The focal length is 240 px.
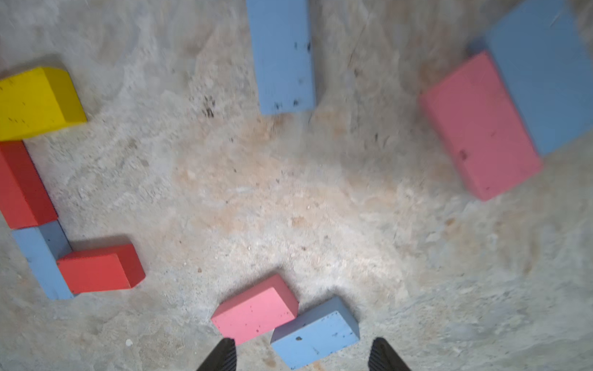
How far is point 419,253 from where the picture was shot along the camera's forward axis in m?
0.154

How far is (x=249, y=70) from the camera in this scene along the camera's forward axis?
14.6 cm

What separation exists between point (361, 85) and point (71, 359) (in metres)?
0.362

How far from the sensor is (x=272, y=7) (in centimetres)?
12.4

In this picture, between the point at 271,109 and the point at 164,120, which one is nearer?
the point at 271,109

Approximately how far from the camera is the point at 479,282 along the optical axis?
151 millimetres

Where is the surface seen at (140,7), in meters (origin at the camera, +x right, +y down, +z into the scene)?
(-0.088, -0.093, 0.150)

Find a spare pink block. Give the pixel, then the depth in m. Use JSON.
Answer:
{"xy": [255, 309], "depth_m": 0.170}

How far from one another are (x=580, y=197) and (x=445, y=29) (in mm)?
113

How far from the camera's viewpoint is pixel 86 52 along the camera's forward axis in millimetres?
163

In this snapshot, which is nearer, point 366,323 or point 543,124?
point 543,124

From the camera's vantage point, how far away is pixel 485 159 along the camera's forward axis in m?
0.123

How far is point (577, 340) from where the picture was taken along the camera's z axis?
148 mm

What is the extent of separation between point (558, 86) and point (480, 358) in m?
0.165

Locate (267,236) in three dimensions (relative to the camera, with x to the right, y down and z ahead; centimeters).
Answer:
(-2.1, 3.4, 17.0)

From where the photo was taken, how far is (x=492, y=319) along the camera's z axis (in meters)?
0.155

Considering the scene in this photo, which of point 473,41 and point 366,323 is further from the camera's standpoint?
point 366,323

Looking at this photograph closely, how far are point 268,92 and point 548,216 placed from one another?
0.170 meters
